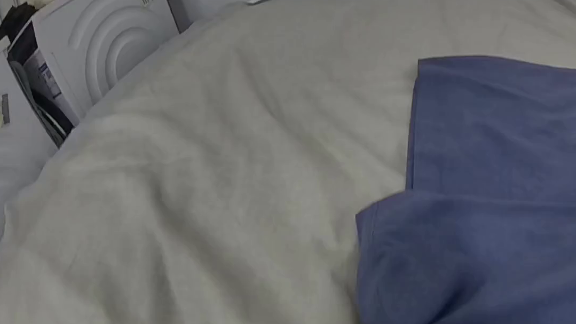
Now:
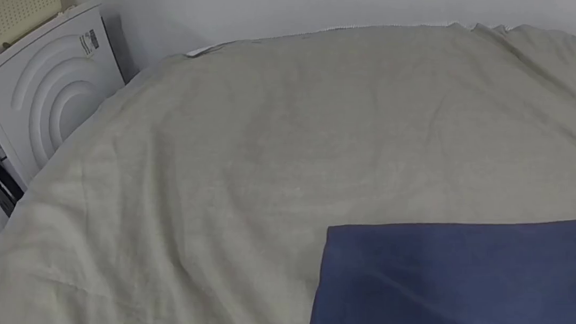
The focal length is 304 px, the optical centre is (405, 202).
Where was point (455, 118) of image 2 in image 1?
[518, 38]
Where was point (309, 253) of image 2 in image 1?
[408, 109]
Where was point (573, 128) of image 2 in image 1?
out of view
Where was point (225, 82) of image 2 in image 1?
[296, 15]
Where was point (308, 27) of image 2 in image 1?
out of view
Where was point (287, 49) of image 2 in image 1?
out of view
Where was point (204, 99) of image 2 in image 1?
[278, 26]
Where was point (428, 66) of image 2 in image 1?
[488, 6]
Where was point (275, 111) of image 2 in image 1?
[355, 29]
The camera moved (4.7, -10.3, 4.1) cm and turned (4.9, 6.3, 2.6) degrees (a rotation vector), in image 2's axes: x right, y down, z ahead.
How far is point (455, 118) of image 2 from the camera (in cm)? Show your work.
In image 1: (518, 38)
Lens distortion: too large to triangulate
Estimated depth: about 37.9 cm
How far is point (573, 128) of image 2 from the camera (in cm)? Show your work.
In image 1: out of view, so can't triangulate
Estimated depth: about 36.7 cm
